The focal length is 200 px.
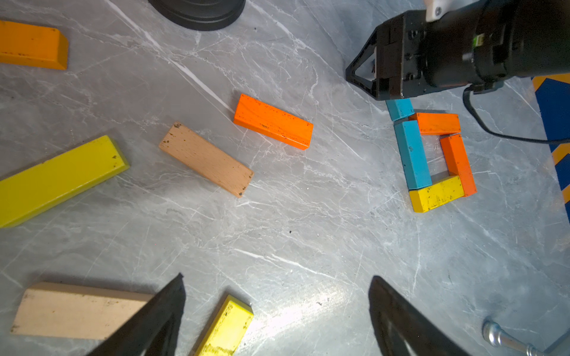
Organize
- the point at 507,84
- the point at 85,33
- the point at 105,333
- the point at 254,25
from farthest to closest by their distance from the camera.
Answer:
1. the point at 507,84
2. the point at 254,25
3. the point at 85,33
4. the point at 105,333

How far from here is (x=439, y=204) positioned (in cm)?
27.7

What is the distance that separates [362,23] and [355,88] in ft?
0.333

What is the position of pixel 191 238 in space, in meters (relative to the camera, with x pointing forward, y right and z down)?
(0.194, -0.084, 0.058)

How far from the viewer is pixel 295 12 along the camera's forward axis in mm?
262

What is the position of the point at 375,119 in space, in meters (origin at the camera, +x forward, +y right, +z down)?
(0.280, 0.136, -0.073)

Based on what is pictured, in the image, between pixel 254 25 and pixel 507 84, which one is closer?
pixel 254 25

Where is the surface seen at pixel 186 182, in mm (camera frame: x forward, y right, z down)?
(199, -91, 7)

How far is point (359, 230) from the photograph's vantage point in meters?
0.251

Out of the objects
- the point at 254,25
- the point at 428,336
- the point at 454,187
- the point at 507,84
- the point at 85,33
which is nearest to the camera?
the point at 428,336

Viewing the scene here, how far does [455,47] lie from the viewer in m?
0.161

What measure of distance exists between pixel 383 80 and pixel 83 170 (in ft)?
0.940

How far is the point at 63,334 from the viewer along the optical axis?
152 millimetres

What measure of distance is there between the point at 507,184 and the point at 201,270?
51.2 cm

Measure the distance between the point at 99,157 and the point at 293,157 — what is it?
18.2 cm

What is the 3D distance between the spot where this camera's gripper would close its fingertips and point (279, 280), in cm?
13.1

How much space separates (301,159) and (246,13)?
17.7 centimetres

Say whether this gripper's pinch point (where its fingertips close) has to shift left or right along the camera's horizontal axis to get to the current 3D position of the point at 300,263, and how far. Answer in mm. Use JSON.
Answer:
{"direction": "right", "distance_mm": 24}

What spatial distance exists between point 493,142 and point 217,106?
1.544 ft

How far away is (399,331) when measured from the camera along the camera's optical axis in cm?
7.6

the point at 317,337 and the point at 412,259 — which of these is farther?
the point at 412,259

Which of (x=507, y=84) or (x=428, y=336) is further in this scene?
(x=507, y=84)

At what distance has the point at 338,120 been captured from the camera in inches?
10.30

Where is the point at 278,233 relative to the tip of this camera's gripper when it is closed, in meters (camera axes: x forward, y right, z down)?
(0.124, 0.000, 0.010)

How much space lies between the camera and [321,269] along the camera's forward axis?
0.752 ft

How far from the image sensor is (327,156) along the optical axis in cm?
25.0

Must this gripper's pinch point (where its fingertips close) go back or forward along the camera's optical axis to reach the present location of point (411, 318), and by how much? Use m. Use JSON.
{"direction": "back", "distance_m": 0.025}
